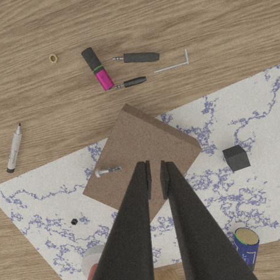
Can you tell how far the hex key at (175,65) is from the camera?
about 22.2 centimeters
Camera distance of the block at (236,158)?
about 23.6 centimeters
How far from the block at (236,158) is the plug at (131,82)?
about 16.0 centimeters
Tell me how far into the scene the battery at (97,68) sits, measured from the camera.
about 22.0 centimeters
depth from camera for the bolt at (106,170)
about 23.1 centimeters
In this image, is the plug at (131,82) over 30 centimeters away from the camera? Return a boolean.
false
